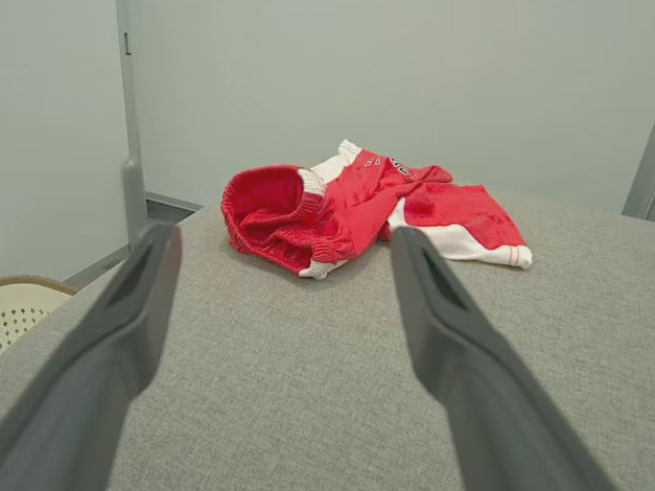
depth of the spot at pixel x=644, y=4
28.9 inches
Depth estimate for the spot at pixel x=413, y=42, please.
33.8 inches
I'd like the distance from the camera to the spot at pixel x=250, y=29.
37.1 inches
